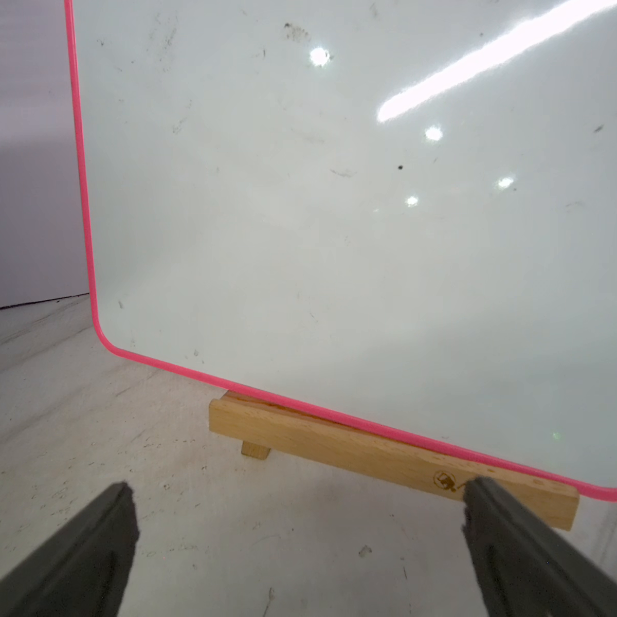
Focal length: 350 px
How far from the tips of my gripper is the wooden stand at pixel (342, 443)?
[A] 1.2 cm
[B] 5.0 cm
[C] 9.9 cm
[D] 2.5 cm
=> [C]
To get my fingers lined up with the pink-rimmed whiteboard at pixel (396, 214), which way and how far do I move sideways?
[A] right: 4.7 cm
[B] left: 4.7 cm
=> [A]
Measured only along the gripper's pointing direction, how far away from the fingertips is the pink-rimmed whiteboard at pixel (396, 214)?
[A] 5.9 cm
[B] 10.6 cm
=> [B]
In the end effector frame, what up/down move lines me up with the pink-rimmed whiteboard at pixel (396, 214)?
[A] up: 4.8 cm
[B] down: 4.8 cm
=> [A]
